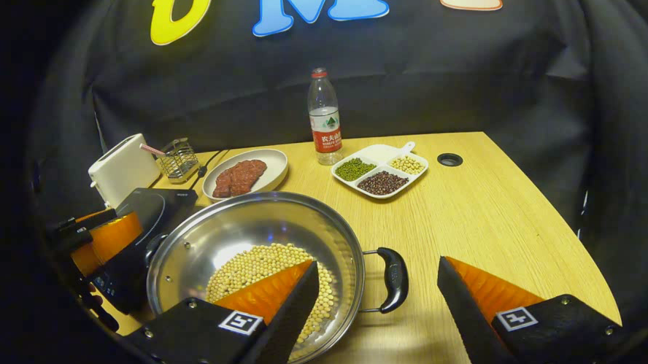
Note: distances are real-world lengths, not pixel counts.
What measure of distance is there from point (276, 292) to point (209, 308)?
1.63 inches

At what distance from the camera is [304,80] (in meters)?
0.543

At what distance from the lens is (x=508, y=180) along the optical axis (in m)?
0.326

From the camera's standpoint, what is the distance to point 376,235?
31.4cm

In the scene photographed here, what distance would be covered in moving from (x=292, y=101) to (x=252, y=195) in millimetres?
359

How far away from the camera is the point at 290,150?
2.073ft

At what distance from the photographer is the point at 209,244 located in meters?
0.313

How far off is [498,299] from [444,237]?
22.0cm

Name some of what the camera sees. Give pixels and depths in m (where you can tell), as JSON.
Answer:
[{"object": "cooktop", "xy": [150, 206]}, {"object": "pot", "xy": [235, 229], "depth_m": 0.332}]

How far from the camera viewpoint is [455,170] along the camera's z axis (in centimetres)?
39.5

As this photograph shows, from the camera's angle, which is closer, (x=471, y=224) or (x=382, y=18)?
(x=471, y=224)

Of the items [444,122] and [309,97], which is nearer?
[309,97]

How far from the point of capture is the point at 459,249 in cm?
25.1

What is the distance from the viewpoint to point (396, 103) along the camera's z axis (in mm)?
527

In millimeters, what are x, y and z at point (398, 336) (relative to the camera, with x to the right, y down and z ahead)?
(63, 180, 179)

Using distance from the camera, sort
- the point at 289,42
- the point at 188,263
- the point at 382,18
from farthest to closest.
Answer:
1. the point at 289,42
2. the point at 382,18
3. the point at 188,263

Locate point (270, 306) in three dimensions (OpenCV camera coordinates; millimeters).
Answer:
(-30, 68, 97)

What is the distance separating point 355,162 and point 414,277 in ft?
0.992
